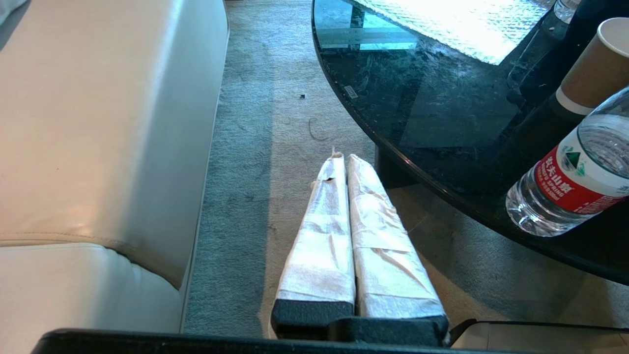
Depth-wise, pixel <171, 277> or pixel <201, 106>: which comes first? Tell me briefly.
Looking at pixel <171, 277> and pixel <201, 106>, what sits nearer the lens is pixel <171, 277>.
how much behind pixel <43, 129> is pixel <128, 48>
Answer in cm. Tell me briefly.
Depth-wise, pixel <128, 48> exceeds pixel <43, 129> by 8.1cm.
How far away does pixel <498, 65> sit from the point where this was shot in cm? Tell me briefly.
The distance between the lens and pixel <498, 65> is 47.6cm.
Does the camera see pixel <447, 127> at a greater distance than pixel <227, 324>?
No
